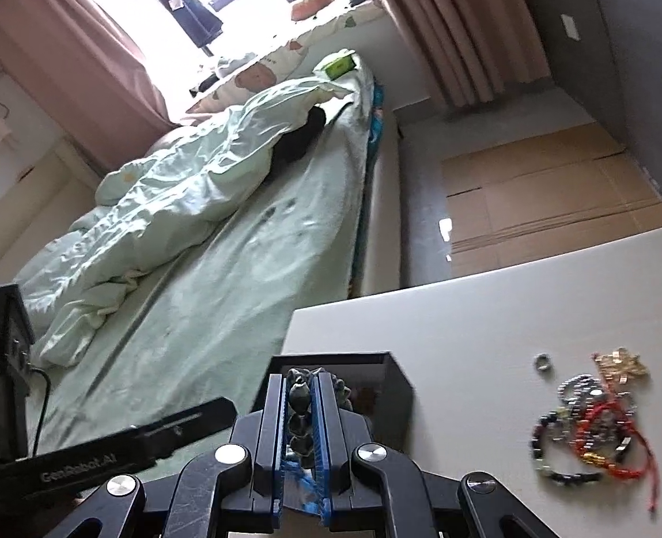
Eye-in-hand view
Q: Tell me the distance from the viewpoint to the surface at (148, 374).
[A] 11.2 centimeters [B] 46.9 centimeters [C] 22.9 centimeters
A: [B] 46.9 centimeters
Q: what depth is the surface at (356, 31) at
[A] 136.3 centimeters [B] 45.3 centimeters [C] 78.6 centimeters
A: [A] 136.3 centimeters
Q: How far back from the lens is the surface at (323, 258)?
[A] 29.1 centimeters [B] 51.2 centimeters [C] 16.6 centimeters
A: [B] 51.2 centimeters
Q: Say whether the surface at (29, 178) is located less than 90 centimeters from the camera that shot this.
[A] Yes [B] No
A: [B] No
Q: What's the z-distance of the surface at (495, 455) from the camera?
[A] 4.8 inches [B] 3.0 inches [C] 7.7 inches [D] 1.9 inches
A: [C] 7.7 inches
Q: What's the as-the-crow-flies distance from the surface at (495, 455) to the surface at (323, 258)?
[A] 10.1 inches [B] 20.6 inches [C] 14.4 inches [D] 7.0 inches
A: [C] 14.4 inches
